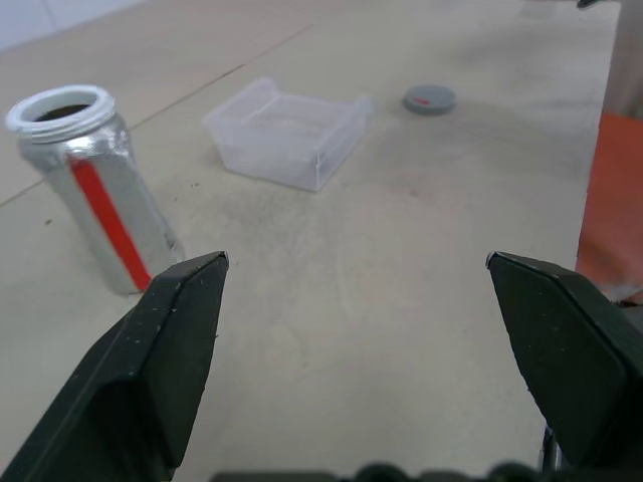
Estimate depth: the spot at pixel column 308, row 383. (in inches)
Around 7.9 in.
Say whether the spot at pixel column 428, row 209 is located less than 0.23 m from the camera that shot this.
nope
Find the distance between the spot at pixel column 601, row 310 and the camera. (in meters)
Close to 0.068 m.
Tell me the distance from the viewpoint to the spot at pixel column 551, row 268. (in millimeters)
Maybe 83 mm.
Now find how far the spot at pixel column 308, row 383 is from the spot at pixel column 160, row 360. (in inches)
Around 5.9 in, point to point.
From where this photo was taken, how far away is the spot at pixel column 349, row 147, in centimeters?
Depth: 34.3 cm.
